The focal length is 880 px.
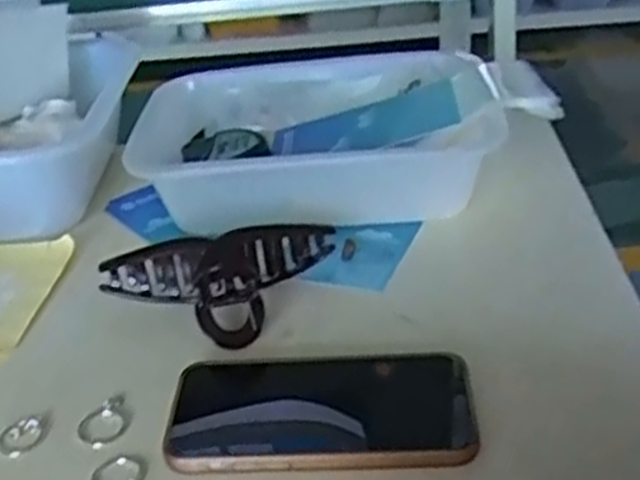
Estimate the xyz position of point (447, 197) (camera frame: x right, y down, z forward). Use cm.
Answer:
(8.5, -2.8, 58.9)

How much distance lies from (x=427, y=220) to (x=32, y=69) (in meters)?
0.342

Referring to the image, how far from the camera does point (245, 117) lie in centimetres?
71.1

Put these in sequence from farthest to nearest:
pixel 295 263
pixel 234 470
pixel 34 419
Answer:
pixel 295 263 > pixel 34 419 > pixel 234 470

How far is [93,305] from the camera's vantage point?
1.761 ft

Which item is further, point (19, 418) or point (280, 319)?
point (280, 319)

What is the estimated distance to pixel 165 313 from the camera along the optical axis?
0.522 meters

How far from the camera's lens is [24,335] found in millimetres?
525

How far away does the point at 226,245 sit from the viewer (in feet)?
1.753

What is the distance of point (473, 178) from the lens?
57.1cm

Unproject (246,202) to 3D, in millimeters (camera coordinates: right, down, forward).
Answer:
(-50, -25, 594)

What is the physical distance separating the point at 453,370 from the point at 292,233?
0.484 ft

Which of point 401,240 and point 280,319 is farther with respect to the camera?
point 401,240

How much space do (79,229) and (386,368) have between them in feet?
0.922

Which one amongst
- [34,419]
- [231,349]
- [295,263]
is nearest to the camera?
[34,419]

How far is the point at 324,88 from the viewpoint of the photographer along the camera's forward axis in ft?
2.419

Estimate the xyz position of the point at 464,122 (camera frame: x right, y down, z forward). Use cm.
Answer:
(9.8, -8.0, 60.6)

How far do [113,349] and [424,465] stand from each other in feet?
0.667

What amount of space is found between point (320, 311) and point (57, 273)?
0.602 feet

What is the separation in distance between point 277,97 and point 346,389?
1.037ft

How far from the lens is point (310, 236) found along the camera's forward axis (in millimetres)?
551

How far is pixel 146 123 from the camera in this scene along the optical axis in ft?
2.045

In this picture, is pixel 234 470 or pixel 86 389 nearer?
pixel 234 470
